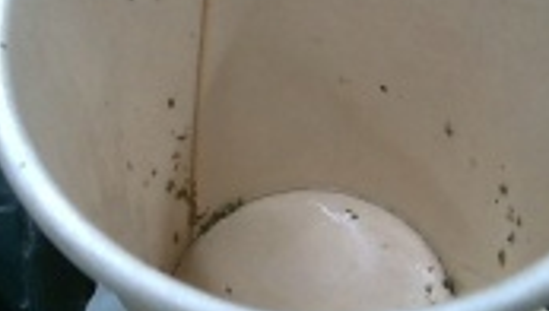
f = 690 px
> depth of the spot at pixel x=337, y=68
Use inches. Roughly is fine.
Approximately 5 in.
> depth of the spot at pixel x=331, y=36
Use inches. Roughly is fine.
Approximately 5 in.
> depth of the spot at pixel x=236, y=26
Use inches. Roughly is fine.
Approximately 5 in.
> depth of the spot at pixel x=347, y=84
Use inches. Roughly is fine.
Approximately 5 in.
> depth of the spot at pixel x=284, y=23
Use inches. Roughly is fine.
Approximately 5 in.
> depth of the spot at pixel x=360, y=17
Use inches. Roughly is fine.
Approximately 5 in.
